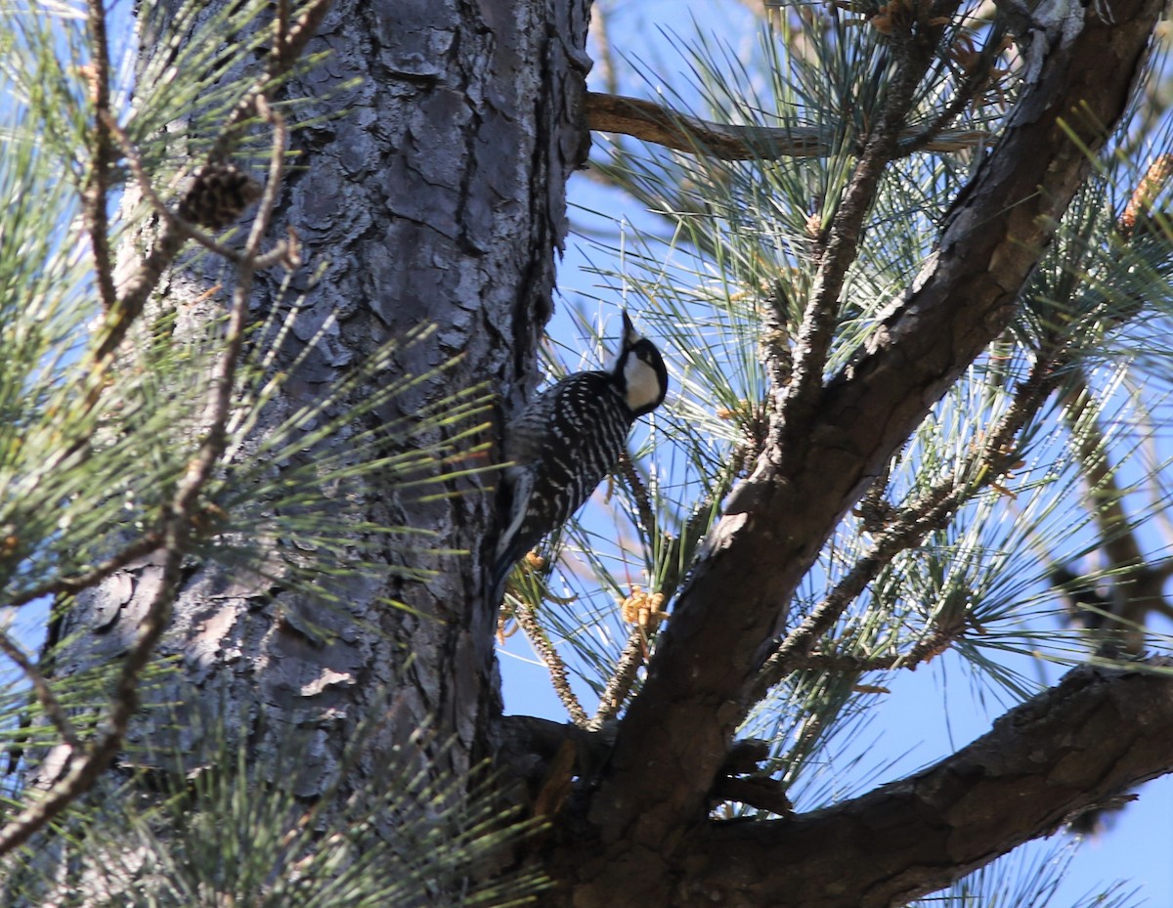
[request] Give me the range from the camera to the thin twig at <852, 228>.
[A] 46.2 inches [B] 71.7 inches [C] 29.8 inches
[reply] A
